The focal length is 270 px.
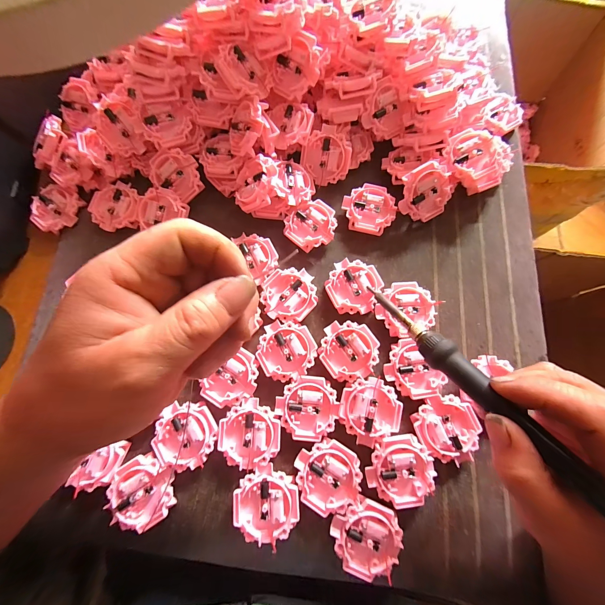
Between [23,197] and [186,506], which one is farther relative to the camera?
[23,197]

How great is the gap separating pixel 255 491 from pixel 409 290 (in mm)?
222

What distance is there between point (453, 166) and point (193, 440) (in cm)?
35.3

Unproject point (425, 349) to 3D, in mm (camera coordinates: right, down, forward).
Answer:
(85, 33, 189)

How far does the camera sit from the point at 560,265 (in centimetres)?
66.6

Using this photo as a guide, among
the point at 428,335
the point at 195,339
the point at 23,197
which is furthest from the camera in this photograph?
the point at 23,197

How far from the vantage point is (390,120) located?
287mm

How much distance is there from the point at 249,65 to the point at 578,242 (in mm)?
1262

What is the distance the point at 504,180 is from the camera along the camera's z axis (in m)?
0.302

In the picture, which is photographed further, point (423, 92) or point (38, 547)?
point (38, 547)

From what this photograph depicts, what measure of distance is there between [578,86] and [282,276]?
3.072 feet

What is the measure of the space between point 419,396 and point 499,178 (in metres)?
0.239

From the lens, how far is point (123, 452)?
0.235 m

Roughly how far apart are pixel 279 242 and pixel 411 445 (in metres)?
0.227

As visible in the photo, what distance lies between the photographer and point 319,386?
9.54 inches

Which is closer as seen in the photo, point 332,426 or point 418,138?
point 332,426

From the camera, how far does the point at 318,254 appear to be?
28.6 cm

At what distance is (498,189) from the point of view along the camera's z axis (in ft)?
0.988

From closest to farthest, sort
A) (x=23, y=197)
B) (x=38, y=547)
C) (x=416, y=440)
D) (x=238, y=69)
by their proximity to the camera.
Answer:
1. (x=416, y=440)
2. (x=238, y=69)
3. (x=23, y=197)
4. (x=38, y=547)

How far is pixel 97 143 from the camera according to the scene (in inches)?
11.30

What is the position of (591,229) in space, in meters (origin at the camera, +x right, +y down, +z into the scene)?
(1.047, -0.265, 0.985)

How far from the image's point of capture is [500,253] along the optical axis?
0.927 feet

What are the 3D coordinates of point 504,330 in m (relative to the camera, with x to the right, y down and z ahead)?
(0.196, 0.027, 0.265)
